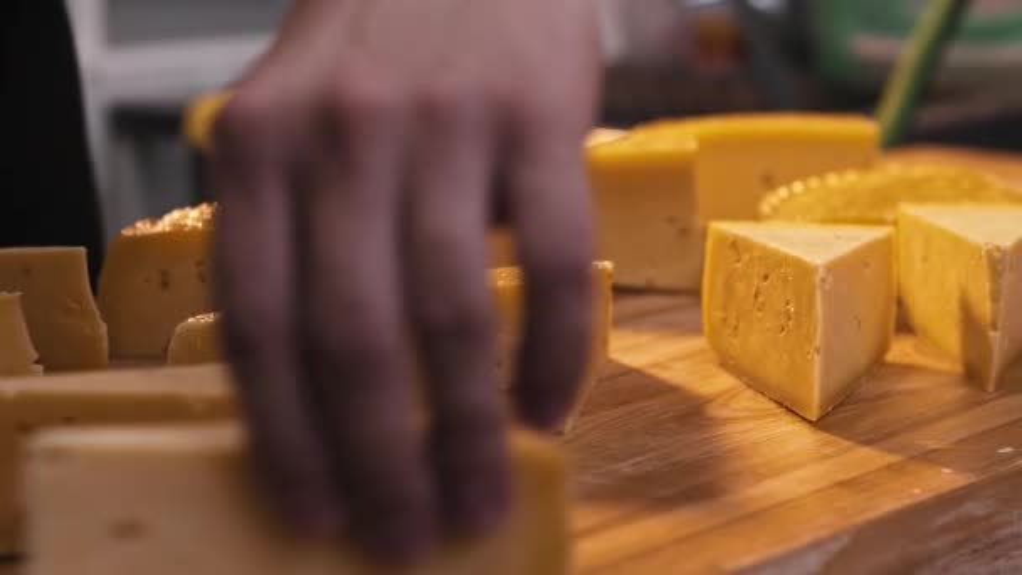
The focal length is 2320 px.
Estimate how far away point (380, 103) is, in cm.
56.6
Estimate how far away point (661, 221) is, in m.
0.991
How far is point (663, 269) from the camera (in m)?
0.984
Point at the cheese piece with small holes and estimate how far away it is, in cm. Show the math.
Position in the image: (769, 155)
Endpoints: (636, 130), (878, 135)
Apparent size = sqrt((878 - 636)**2 + (135 - 130)**2) = 242 px
Physical size ~ 11.0 cm
Distance = focal length * physical size / apparent size = 2320 * 11.0 / 242 = 105.5 cm
